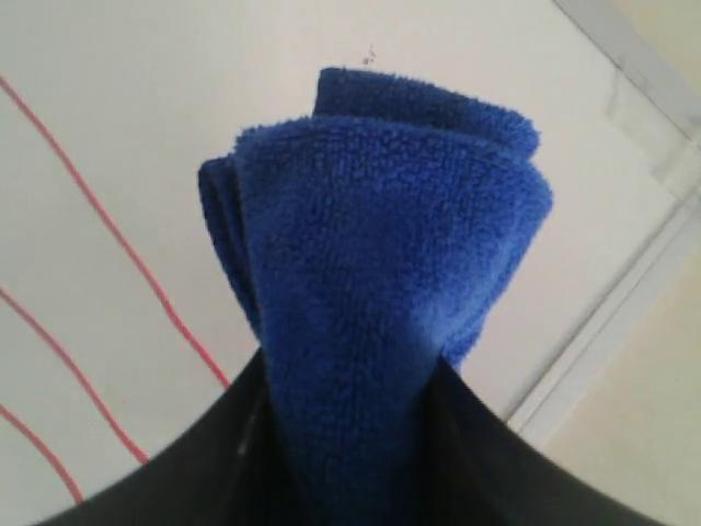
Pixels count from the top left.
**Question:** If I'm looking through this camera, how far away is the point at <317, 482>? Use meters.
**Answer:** 0.068 m.

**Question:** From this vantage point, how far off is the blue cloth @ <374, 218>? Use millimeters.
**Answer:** 87 mm.

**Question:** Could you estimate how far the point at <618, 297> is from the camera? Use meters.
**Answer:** 0.189 m.

